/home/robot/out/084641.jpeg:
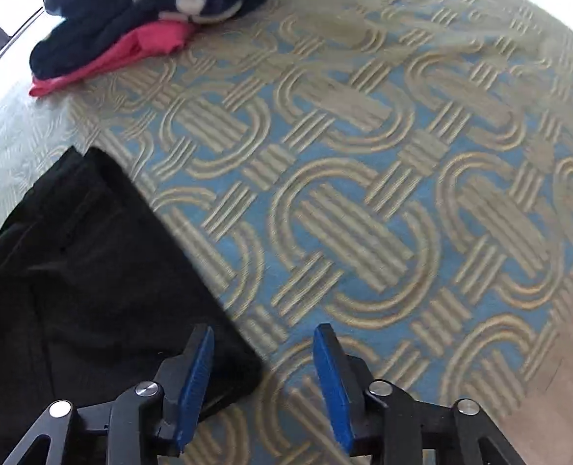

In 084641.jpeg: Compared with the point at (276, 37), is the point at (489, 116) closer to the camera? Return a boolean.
True
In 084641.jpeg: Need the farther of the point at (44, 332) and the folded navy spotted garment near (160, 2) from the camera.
folded navy spotted garment near (160, 2)
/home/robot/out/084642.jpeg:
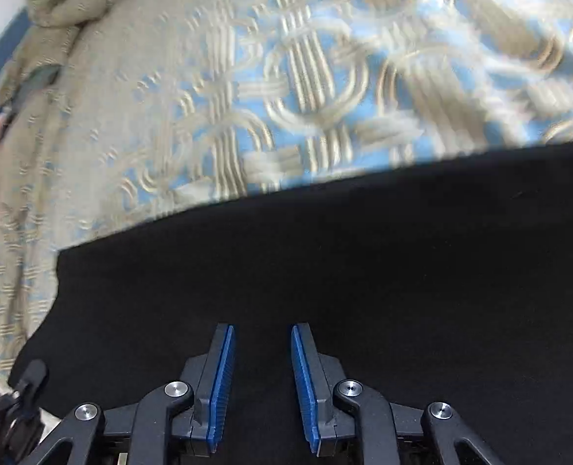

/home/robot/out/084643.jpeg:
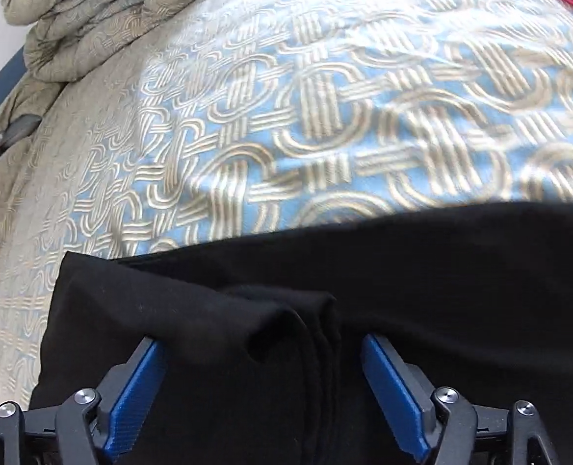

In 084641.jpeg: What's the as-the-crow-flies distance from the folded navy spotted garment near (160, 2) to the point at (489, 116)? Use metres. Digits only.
0.279
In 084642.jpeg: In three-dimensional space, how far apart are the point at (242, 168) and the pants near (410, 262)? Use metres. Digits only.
0.103
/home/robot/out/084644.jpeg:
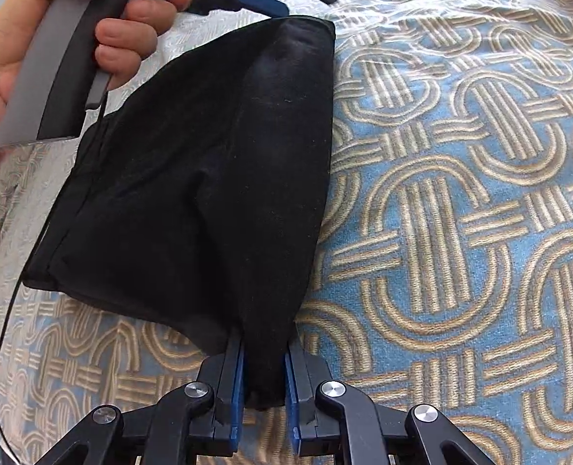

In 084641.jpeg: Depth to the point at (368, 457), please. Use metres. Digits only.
0.106
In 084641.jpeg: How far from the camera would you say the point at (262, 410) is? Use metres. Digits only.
0.124
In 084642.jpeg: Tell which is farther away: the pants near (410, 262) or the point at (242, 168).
point at (242, 168)
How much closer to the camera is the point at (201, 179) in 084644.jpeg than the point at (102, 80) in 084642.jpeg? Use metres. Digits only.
0.162
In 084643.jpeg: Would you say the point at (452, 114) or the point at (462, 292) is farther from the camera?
point at (452, 114)
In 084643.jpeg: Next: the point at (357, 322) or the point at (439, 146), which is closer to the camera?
point at (357, 322)
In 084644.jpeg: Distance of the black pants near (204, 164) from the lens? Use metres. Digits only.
0.172
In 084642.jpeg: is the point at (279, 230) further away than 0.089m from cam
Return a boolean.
True
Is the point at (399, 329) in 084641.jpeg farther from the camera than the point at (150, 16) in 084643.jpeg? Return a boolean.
False
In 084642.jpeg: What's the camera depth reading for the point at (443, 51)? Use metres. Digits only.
0.115
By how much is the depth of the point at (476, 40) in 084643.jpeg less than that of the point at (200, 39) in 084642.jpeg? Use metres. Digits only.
0.067
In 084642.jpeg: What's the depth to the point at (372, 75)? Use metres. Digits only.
0.134
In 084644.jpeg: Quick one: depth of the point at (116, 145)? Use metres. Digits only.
0.212
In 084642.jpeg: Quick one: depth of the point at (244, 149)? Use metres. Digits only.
0.164
